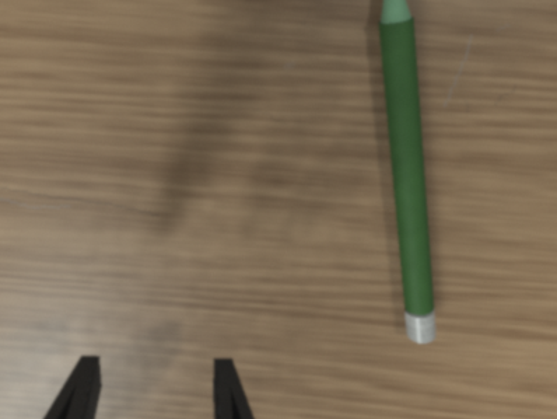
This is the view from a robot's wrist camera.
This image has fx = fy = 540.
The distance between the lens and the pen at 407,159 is 0.145 meters.
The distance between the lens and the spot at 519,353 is 0.187 meters.
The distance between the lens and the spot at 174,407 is 0.184 meters.
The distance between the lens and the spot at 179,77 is 0.136 meters.
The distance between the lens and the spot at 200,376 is 0.179 meters.
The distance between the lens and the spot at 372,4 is 0.134 meters.
